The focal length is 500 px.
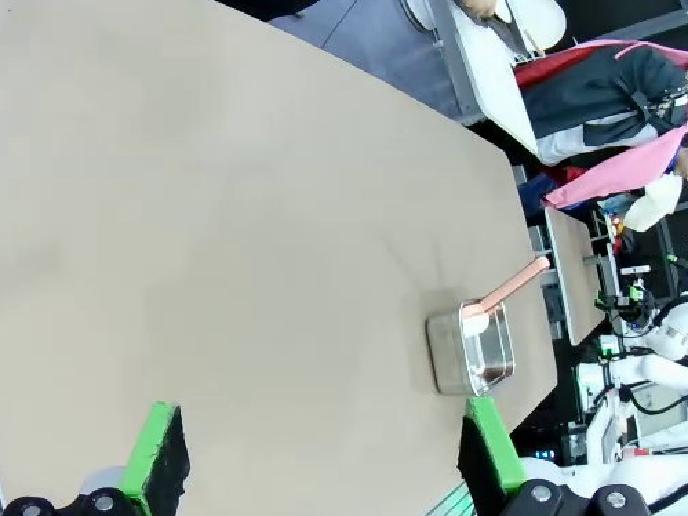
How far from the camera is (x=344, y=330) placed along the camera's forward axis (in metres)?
0.510

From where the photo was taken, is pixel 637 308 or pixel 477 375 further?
pixel 637 308

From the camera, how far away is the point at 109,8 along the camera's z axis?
360 mm

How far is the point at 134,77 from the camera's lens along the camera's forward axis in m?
0.369

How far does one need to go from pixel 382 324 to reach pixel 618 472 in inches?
27.31

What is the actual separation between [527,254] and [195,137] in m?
0.938

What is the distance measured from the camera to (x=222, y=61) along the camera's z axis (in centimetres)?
45.9

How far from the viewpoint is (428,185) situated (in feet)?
2.498

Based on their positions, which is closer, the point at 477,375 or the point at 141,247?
the point at 141,247

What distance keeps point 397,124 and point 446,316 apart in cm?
29.7

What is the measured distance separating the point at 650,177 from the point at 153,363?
2.085m

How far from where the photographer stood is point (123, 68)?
36.1 cm

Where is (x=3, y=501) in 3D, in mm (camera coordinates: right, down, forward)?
(-194, 139, 215)

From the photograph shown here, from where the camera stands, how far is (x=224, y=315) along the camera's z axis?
0.390 meters

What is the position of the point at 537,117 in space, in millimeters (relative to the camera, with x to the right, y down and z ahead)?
(812, -587, 1944)

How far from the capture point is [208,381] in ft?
1.187

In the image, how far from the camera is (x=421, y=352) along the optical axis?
0.625 metres

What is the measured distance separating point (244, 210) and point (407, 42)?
3244 mm

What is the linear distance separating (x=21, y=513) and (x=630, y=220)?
11.083ft

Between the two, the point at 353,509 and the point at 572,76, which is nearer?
the point at 353,509

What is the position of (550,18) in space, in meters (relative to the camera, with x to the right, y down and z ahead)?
(0.774, -0.887, 1.608)

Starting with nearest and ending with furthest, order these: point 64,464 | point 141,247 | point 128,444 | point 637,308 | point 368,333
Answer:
point 64,464 → point 128,444 → point 141,247 → point 368,333 → point 637,308

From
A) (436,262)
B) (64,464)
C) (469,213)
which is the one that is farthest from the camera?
(469,213)
